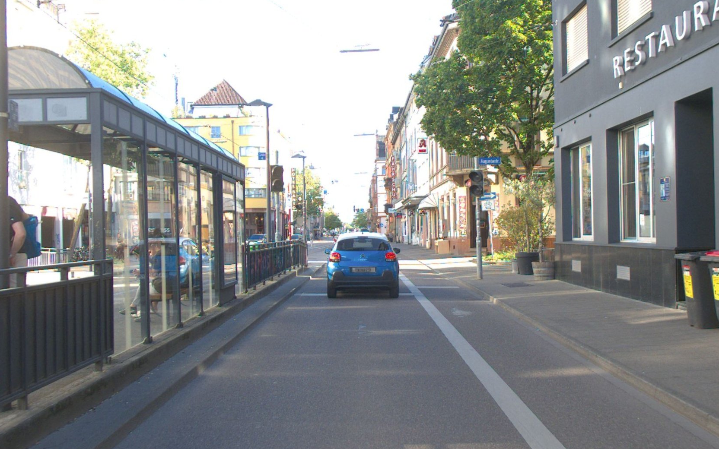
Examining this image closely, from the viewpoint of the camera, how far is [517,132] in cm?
3248

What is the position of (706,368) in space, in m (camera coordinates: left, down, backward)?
(-3.58, 1.42, -7.10)

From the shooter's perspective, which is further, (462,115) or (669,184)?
(462,115)

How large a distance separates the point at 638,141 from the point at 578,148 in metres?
4.16

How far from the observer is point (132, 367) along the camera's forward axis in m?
6.58

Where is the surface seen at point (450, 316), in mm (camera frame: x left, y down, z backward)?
(-1616, 1559, -12401)

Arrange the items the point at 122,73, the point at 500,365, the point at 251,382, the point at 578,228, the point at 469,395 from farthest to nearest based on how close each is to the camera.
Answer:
1. the point at 122,73
2. the point at 578,228
3. the point at 500,365
4. the point at 251,382
5. the point at 469,395

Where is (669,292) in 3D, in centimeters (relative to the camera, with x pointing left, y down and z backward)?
(-539, 112, -1201)

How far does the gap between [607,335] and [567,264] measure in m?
9.31

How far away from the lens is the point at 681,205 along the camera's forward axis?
11.7m

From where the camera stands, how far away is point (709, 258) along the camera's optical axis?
926 centimetres

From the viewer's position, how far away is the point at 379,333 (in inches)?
412

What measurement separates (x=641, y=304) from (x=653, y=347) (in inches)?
162

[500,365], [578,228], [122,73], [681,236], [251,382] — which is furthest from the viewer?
[122,73]

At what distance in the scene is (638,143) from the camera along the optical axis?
14.3 meters

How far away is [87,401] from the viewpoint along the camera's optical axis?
5618 millimetres

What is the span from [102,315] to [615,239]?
11.6m

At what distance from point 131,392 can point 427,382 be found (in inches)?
114

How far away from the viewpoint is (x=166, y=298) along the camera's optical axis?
9.29 m

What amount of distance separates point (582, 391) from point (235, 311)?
6683mm

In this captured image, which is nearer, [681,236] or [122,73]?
[681,236]

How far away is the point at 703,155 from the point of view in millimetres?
11690

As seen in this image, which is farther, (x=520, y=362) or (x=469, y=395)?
(x=520, y=362)
